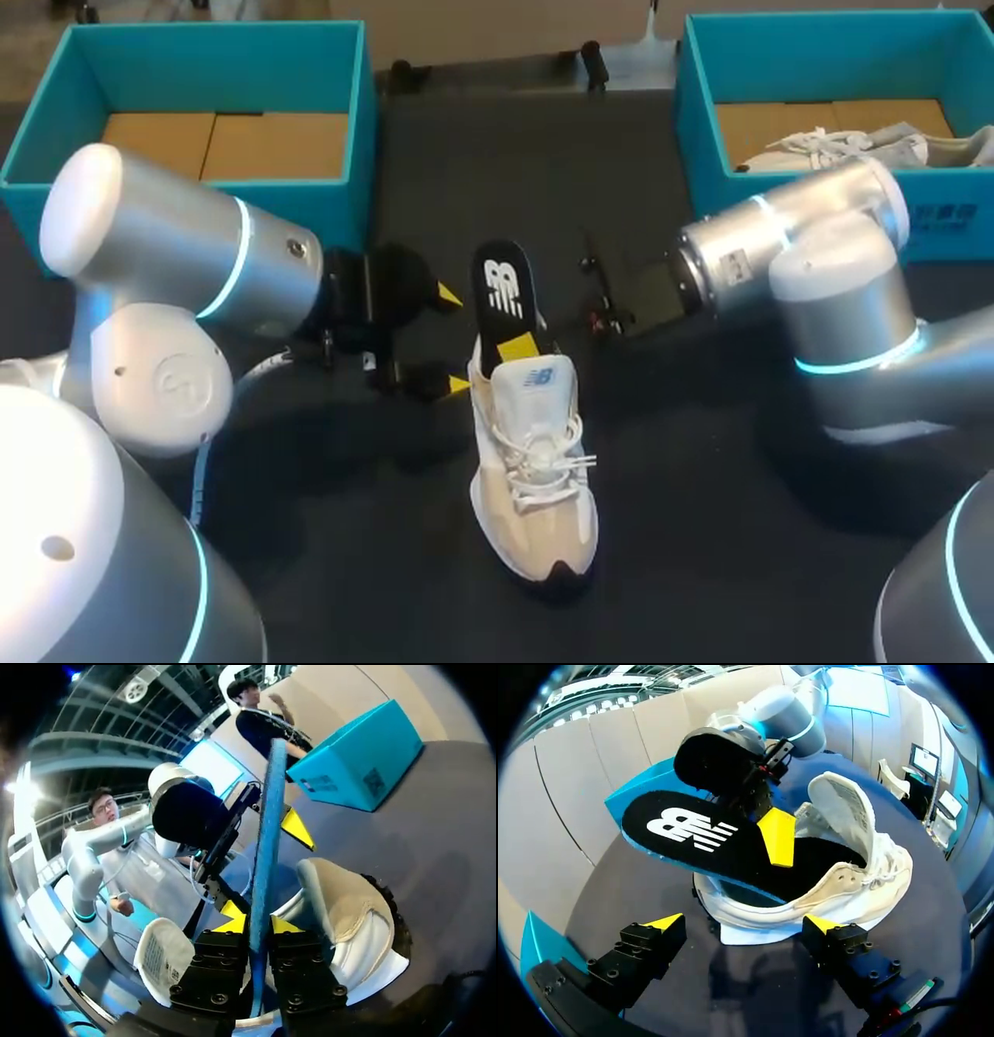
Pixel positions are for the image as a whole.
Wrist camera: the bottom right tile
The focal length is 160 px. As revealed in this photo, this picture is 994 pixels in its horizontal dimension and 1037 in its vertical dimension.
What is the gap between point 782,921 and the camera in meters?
0.119

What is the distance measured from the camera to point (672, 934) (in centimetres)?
8.7

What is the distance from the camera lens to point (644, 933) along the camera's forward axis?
0.222 feet

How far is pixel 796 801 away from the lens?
0.379 m

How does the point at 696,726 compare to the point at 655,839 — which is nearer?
the point at 655,839

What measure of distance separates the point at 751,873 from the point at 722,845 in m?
0.024

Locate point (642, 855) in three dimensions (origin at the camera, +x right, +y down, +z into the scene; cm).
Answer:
(-24.4, 0.0, 33.9)

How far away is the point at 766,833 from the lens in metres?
0.116

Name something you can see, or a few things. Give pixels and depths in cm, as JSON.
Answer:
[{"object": "shoe", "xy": [850, 866], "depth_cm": 10.1}]

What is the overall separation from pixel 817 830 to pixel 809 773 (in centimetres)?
48.1

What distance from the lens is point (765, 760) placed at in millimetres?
141

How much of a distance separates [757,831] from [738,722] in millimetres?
195

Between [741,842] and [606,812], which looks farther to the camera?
[606,812]

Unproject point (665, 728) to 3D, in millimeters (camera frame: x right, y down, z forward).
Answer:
(-1177, -1871, 1677)

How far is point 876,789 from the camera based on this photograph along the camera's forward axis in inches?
15.19

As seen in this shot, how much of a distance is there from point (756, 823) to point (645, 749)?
2.622m

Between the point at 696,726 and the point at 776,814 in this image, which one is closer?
the point at 776,814

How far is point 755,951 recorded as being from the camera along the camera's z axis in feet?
0.551
